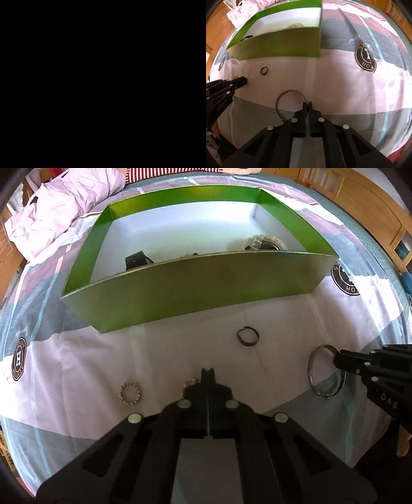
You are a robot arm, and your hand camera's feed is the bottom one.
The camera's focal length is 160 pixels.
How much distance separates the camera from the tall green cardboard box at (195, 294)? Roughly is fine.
0.13 m
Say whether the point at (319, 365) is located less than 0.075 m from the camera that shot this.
No
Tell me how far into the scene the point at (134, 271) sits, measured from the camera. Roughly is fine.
0.09 m
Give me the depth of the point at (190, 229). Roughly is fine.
0.22 m
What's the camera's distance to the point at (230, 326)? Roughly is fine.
0.15 m
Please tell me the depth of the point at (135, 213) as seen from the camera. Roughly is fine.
0.19 m
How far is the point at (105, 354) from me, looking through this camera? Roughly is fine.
0.14 m
